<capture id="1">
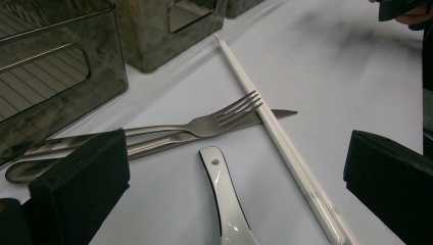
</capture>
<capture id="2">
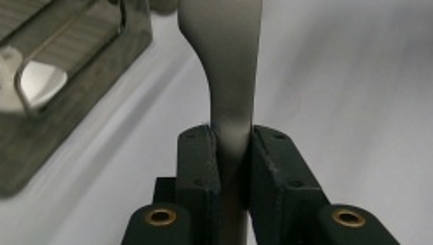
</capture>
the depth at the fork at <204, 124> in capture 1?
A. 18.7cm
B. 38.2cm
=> A.
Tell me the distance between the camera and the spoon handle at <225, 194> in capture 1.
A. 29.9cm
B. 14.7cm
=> B.
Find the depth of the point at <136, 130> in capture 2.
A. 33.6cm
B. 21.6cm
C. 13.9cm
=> B.
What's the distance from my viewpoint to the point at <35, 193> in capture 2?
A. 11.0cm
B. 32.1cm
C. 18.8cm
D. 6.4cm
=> C.
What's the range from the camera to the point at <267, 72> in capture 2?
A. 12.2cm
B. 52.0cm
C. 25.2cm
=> C.
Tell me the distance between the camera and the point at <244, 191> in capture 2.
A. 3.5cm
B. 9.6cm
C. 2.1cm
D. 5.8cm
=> B.
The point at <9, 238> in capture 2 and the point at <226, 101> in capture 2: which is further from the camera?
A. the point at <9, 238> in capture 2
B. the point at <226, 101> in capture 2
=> A.
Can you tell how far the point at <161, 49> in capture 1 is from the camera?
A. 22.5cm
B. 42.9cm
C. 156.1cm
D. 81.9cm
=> A.
